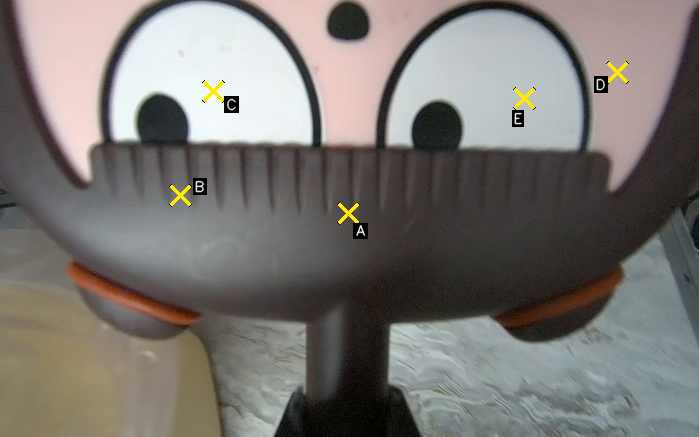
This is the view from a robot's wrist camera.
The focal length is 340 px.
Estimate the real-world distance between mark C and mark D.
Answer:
My estimate is 2.9 in.
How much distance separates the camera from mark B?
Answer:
Close to 2.4 in.
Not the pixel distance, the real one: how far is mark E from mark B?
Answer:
roughly 2.5 in
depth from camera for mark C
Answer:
Depth: 2.3 in.
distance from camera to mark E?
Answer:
Close to 2.4 in.
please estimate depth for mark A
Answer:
Roughly 2.4 in from the viewpoint.
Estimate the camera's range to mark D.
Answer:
2.5 in or so.
